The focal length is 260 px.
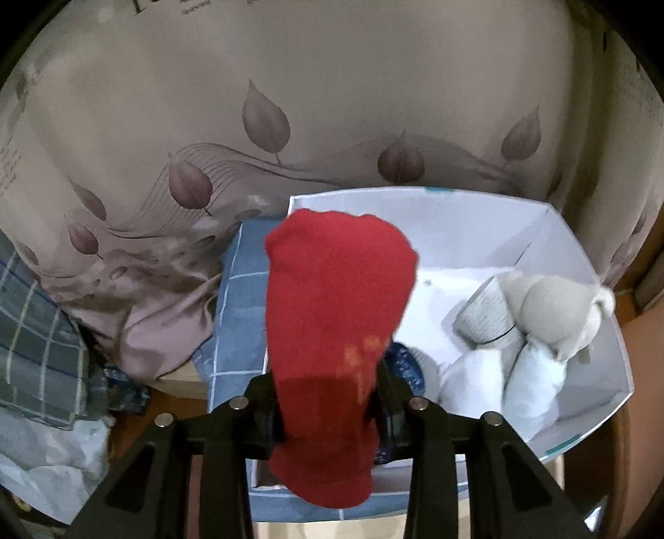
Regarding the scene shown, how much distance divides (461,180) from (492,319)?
0.184m

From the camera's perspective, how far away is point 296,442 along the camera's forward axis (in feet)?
0.271

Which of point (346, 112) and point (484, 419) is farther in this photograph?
point (346, 112)

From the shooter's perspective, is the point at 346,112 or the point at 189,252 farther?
the point at 189,252

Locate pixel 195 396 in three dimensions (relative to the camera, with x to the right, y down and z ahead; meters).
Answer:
(-0.385, 0.323, 0.621)

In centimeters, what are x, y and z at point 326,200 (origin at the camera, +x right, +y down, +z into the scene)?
(-0.2, -7.9, 22.8)

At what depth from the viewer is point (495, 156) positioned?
0.760ft

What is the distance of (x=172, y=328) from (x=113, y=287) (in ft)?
0.577

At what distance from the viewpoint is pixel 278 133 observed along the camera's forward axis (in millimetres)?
241

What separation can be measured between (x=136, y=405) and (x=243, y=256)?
706 millimetres

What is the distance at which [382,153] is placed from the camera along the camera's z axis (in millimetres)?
259

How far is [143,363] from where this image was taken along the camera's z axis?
1.511ft

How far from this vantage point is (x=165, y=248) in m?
0.371

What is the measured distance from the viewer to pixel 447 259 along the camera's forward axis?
0.287 meters

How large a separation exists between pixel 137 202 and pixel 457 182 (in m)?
0.435

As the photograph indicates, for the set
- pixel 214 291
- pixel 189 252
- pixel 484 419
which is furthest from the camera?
pixel 214 291

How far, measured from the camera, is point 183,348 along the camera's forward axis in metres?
0.477

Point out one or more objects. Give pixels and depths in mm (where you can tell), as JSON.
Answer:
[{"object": "white box", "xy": [589, 265]}, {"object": "big leaf-print fabric", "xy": [290, 124], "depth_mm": 229}, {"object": "blue checked cloth", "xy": [238, 314], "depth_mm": 285}, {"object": "rolled red garment", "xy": [336, 331], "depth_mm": 81}]
